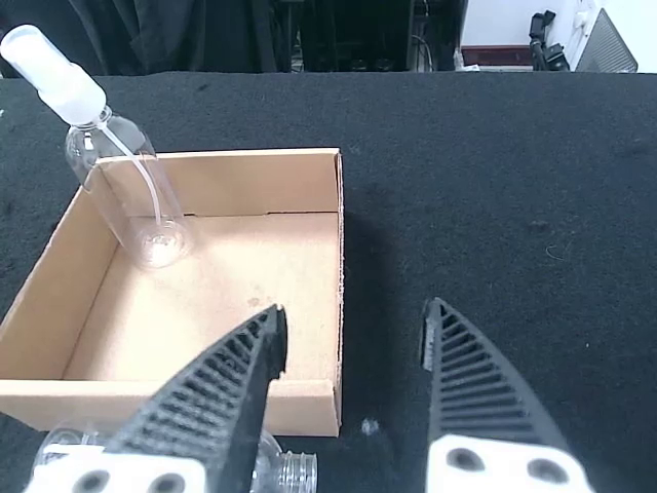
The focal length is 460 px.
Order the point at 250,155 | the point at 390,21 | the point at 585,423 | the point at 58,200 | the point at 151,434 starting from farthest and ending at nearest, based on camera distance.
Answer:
1. the point at 390,21
2. the point at 58,200
3. the point at 250,155
4. the point at 585,423
5. the point at 151,434

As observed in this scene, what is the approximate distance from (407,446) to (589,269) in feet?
0.457

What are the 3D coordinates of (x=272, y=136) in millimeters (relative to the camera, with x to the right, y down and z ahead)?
(-38, -78, 345)

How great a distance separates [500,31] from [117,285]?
1.273 meters

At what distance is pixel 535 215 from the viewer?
27.9 cm

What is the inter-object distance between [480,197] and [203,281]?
0.579ft

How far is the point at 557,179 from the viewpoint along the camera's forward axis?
29.6cm

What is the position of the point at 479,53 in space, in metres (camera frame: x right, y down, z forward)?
(0.430, -0.514, 1.282)

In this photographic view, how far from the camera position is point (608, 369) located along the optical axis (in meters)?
0.220

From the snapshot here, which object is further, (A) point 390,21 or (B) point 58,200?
(A) point 390,21

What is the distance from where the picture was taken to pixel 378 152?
325mm

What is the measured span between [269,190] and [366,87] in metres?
0.149

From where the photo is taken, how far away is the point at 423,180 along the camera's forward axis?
305mm

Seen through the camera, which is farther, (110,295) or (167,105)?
(167,105)

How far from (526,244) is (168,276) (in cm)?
20.7

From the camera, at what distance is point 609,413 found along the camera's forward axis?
8.17 inches

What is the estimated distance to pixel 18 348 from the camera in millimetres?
210

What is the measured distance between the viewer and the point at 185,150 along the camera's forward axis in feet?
1.127

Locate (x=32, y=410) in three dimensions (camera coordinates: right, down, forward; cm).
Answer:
(-12.2, 7.1, 19.6)

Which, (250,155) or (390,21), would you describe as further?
(390,21)

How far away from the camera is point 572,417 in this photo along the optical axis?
20.8 centimetres

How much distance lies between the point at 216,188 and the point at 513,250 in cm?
17.6

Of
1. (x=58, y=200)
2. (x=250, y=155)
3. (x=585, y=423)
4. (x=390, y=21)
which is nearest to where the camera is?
(x=585, y=423)
